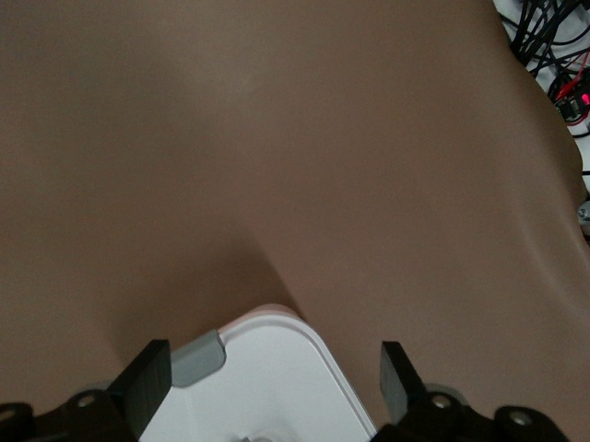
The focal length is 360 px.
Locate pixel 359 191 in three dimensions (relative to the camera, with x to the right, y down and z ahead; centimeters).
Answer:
(8.8, -4.7, 50.9)

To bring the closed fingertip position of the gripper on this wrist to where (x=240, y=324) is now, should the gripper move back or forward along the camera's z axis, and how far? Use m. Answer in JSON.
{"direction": "forward", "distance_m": 0.190}

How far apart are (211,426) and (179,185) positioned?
1.002ft

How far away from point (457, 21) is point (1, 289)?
745mm

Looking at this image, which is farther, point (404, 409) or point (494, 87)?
point (494, 87)

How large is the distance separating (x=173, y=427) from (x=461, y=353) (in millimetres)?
404

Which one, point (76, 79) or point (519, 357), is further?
point (519, 357)

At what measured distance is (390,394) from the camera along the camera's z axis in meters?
0.134

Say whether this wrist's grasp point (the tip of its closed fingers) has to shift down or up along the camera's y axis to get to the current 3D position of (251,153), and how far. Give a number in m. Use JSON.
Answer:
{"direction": "up", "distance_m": 0.163}

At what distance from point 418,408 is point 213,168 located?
44.6 cm

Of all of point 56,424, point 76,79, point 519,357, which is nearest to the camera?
point 56,424

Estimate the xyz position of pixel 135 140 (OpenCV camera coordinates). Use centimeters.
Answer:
(-22.6, -11.7, 49.3)

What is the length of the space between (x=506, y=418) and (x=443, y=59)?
523mm

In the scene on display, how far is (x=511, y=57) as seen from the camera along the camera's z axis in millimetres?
506

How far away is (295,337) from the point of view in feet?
1.151

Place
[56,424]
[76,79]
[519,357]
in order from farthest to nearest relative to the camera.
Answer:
[519,357]
[76,79]
[56,424]

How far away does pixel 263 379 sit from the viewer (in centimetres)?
35.2

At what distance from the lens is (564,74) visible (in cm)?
49.7

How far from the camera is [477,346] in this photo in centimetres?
52.5

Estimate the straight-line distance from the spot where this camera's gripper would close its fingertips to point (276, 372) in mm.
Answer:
206

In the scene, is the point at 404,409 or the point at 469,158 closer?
the point at 404,409

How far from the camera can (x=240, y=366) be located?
1.149 ft

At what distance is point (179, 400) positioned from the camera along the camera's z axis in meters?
0.350

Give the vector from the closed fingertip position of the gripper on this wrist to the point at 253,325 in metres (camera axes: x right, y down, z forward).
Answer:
(-0.034, 0.036, 0.186)

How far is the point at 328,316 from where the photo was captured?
51.5 centimetres

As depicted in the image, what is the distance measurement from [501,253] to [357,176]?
243mm

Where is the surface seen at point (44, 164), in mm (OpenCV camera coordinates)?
(-350, -84, 490)
